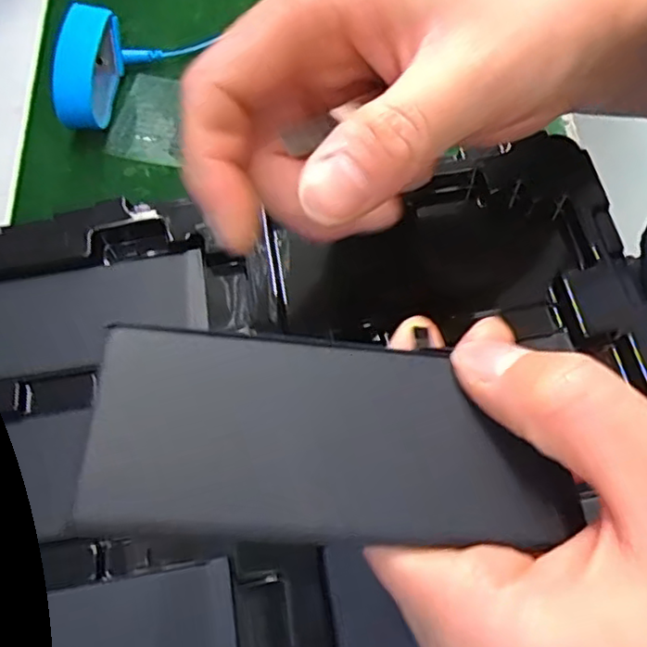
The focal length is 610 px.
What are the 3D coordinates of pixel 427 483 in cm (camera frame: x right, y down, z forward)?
(2.1, 3.3, 12.6)

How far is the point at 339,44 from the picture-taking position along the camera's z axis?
0.156 m

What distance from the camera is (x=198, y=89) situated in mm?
154

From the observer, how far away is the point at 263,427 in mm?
126

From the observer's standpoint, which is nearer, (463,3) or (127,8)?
(463,3)

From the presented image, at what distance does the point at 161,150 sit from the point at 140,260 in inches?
4.35

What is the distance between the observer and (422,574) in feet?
0.369

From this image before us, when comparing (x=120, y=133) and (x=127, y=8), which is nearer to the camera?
(x=120, y=133)

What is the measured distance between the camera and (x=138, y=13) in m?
0.379

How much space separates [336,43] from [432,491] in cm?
11.2

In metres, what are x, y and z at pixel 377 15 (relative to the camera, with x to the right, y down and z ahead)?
(0.013, -0.076, 0.152)

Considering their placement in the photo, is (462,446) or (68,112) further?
(68,112)

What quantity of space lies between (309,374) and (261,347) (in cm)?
1.2

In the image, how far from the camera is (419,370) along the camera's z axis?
0.140 metres

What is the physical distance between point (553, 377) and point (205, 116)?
104 millimetres

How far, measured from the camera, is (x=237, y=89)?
156mm

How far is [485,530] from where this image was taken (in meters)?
0.121

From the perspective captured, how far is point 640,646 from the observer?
0.329ft

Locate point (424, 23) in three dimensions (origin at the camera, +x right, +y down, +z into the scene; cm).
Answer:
(2.5, -7.5, 15.3)

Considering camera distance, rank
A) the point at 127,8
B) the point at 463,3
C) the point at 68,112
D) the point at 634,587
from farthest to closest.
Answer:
the point at 127,8
the point at 68,112
the point at 463,3
the point at 634,587

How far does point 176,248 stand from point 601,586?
188 millimetres

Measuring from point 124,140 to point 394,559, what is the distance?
28.5 cm

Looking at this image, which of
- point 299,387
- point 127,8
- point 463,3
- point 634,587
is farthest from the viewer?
point 127,8
